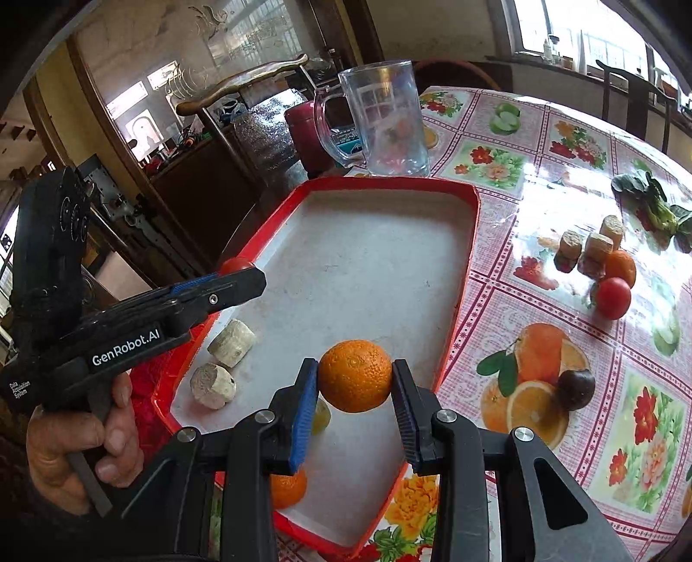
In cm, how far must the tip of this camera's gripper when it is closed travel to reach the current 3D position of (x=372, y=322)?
6.9

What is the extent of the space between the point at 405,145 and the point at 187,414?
1.132 ft

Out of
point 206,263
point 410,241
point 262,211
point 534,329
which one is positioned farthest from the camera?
point 206,263

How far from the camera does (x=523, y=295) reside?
0.567ft

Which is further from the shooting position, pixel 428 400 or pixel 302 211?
pixel 302 211

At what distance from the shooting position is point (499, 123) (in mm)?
294

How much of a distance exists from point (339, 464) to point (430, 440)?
0.10m

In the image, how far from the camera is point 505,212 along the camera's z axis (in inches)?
8.98

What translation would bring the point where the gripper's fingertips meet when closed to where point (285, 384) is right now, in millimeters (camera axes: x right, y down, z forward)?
(-50, 27, 53)

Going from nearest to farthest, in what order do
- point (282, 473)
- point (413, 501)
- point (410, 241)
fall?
1. point (282, 473)
2. point (413, 501)
3. point (410, 241)

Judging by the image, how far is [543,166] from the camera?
0.812 ft

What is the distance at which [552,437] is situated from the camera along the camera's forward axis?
0.11 meters

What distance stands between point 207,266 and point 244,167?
0.72 meters

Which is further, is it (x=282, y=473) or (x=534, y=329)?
(x=534, y=329)

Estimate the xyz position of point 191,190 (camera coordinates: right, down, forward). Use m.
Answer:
(-0.672, -0.446, 0.896)

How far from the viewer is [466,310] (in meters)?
0.18

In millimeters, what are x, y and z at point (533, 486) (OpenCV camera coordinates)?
(46, 49, 43)

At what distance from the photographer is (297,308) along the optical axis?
222 mm

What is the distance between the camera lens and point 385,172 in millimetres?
285

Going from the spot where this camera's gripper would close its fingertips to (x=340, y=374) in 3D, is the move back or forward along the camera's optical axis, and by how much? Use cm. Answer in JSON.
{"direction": "back", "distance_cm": 2.2}

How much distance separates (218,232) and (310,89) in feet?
2.43

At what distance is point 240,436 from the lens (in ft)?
0.22

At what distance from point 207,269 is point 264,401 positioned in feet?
3.85

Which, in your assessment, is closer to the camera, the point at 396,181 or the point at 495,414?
the point at 495,414

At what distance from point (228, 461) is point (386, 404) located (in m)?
0.12

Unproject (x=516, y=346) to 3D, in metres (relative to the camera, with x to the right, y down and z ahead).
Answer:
(0.111, 0.033, 0.154)

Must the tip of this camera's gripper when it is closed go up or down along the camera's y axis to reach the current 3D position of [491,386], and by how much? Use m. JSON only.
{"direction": "down", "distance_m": 0.020}
